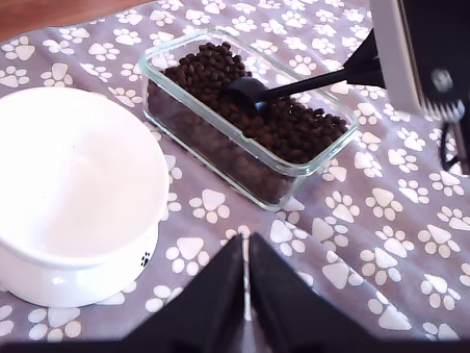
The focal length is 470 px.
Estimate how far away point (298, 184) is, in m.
0.372
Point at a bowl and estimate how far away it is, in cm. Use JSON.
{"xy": [63, 176], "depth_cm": 33.5}
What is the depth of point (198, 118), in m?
0.393
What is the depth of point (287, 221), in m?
0.393
